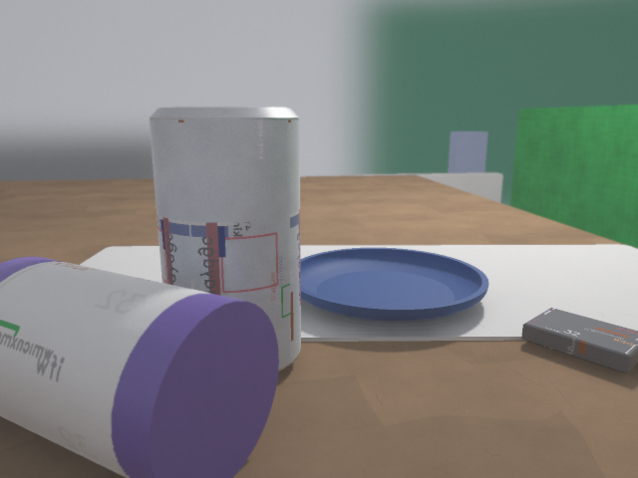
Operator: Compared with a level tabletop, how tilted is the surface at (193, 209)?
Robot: 90°.
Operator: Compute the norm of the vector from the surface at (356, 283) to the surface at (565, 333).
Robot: 142 millimetres.
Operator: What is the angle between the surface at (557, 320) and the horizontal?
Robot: 0°.
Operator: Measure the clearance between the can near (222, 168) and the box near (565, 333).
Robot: 121 millimetres.
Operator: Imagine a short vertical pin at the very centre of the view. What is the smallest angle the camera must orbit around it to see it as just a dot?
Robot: 76°.
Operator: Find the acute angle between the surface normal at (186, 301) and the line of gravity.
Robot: 2°.
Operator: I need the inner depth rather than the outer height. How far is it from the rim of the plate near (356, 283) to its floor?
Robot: 13 millimetres.
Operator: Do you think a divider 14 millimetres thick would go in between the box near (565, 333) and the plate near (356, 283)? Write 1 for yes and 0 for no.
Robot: 1
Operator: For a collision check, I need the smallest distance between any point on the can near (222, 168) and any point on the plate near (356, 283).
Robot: 25 millimetres.
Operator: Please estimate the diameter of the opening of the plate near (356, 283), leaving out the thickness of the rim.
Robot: 126 millimetres.
